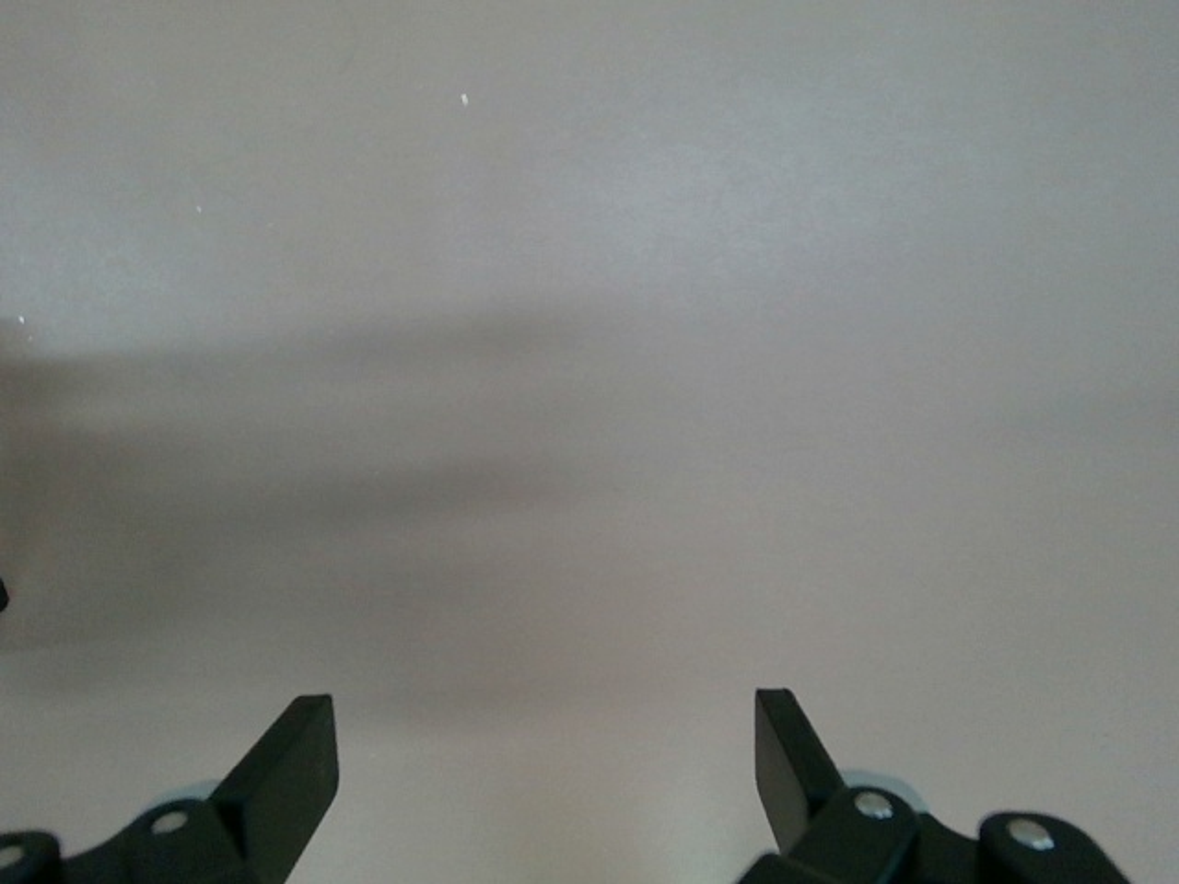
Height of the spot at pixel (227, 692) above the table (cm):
0.0
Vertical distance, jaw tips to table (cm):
36.5
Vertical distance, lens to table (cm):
50.8
